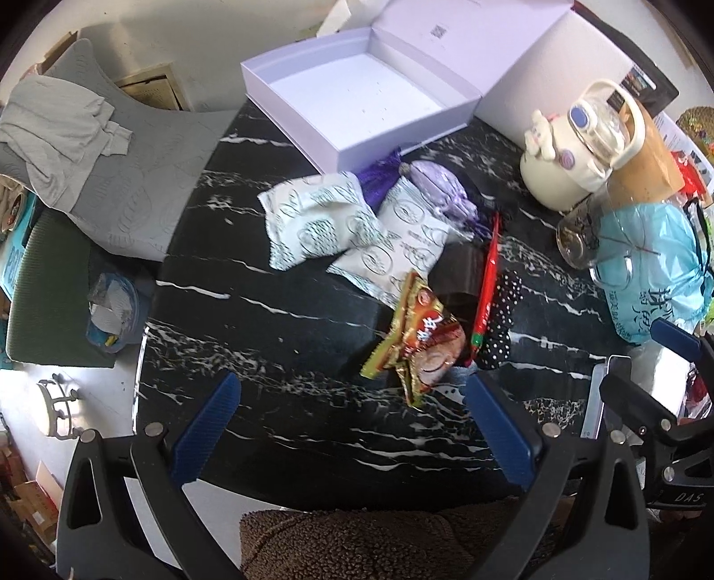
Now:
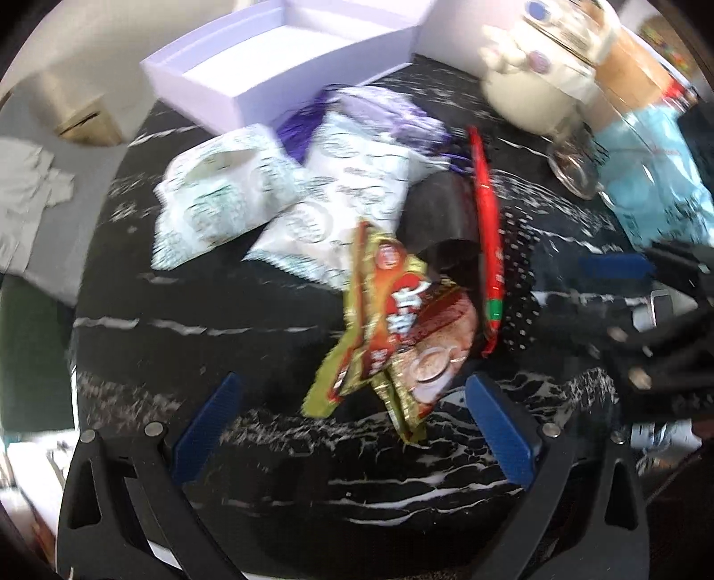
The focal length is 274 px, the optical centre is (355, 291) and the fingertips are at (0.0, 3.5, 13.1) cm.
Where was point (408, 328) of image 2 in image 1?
[426, 339]
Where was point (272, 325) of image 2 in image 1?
[336, 318]
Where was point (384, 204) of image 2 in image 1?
[427, 261]
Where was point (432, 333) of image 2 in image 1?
[437, 344]
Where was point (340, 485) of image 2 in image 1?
[357, 432]
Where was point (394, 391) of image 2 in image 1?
[409, 372]
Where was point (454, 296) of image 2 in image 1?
[455, 327]
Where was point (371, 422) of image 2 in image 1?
[387, 393]
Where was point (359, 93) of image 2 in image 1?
[426, 171]
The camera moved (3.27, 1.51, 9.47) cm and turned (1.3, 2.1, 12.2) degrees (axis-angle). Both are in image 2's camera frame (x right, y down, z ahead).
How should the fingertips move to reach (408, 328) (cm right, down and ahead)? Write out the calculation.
Same point in image 1: (426, 339)
Lens distortion: too large to triangulate
Depth by eye ≈ 12.7 cm
Right of the camera = (x − centre x) × depth ÷ focal length = (408 − 355) × 12.7 ÷ 274 = 2.5 cm
Down from the camera = (y − centre y) × depth ÷ focal length = (328 − 291) × 12.7 ÷ 274 = 1.7 cm
Offset = (right, down, depth) − fingertips = (2.5, 1.7, 12.7) − (0.0, 3.5, 13.1) = (2.5, -1.8, -0.4) cm
Would closing now pinch that exact spot? no
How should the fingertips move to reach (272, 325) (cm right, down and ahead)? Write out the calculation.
Same point in image 1: (336, 318)
Lens distortion: small
With the camera's turn undone = (336, 318) rotated by (-1.3, -2.1, -12.2) degrees = (333, 329)
Shift in x = 333 − 272 = 61 px
Pixels from centre = 333 − 355 = -22 px
Depth = (focal length × move right − pixels from centre × move ahead) ÷ shift = (274 × 3.27 − (-22) × 9.47) ÷ 61 = (895.98 − (-208.34)) ÷ 61 = 1104.32 ÷ 61 = 18.1 cm
Right of the camera ≈ -5.7 cm
Down from the camera ≈ 2.3 cm
Offset = (right, down, depth) − fingertips = (-5.7, 2.3, 18.1) − (0.0, 3.5, 13.1) = (-5.7, -1.2, 5.0) cm
Would closing now pinch that exact spot? no
